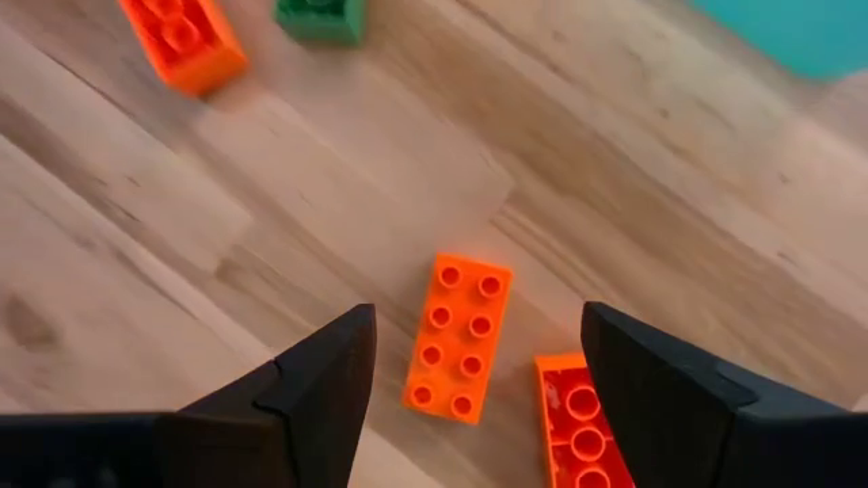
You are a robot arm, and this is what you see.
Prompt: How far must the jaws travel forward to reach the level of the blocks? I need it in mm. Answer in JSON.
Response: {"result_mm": 55}

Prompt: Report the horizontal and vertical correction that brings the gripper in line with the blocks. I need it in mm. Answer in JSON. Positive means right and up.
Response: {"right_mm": -4, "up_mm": -41}

